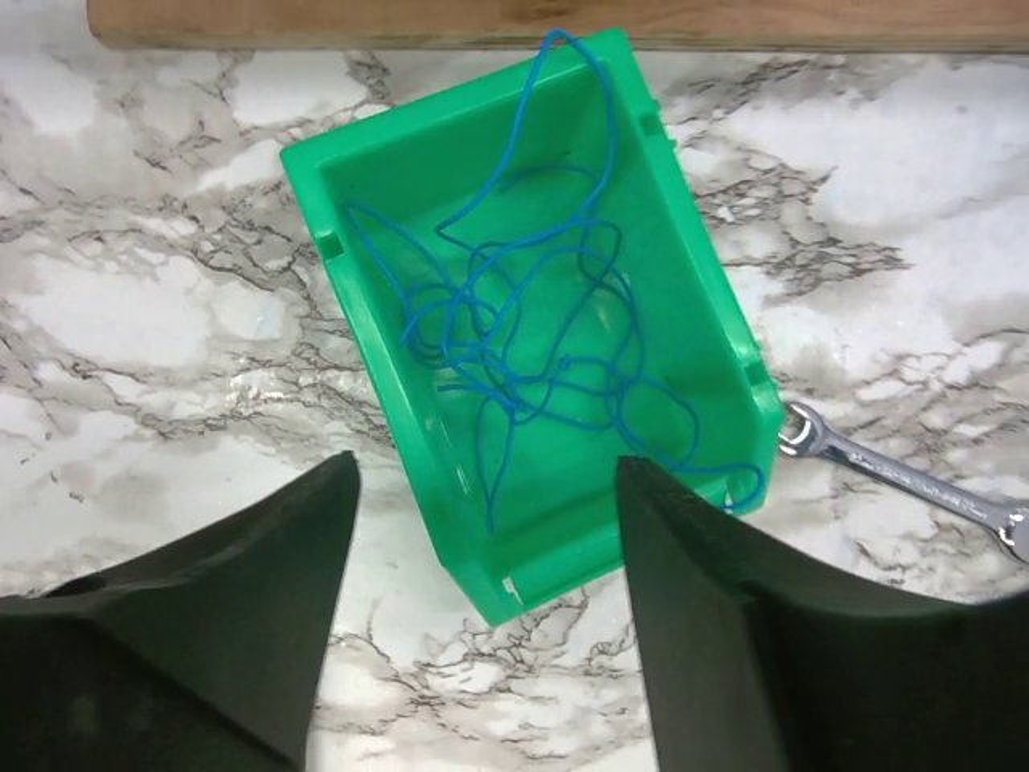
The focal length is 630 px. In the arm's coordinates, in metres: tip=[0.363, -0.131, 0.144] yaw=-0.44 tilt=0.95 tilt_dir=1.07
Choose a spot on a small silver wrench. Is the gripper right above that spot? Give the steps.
Small silver wrench: at (815, 441)
Where the gripper would land: (479, 458)
Offset right in the picture: about 0.152 m
Offset up in the picture: about 0.008 m
Picture right, in the arm's axes = (cos(yaw), sin(yaw)) = (cos(-0.44), sin(-0.44)) = (0.905, -0.426)
Picture up, in the arm's axes = (-sin(yaw), cos(yaw)) = (0.426, 0.905)
Move = offset right * picture right + offset up * picture up = 0.152 * (0.905, -0.426) + 0.008 * (0.426, 0.905) = (0.141, -0.058) m
New position = tip + move = (0.363, -0.131) + (0.141, -0.058) = (0.504, -0.189) m
Length of the move = sqrt(0.141^2 + (-0.058)^2) = 0.152 m
Lined up (within 0.02 m)? 0.152 >= 0.02, so no
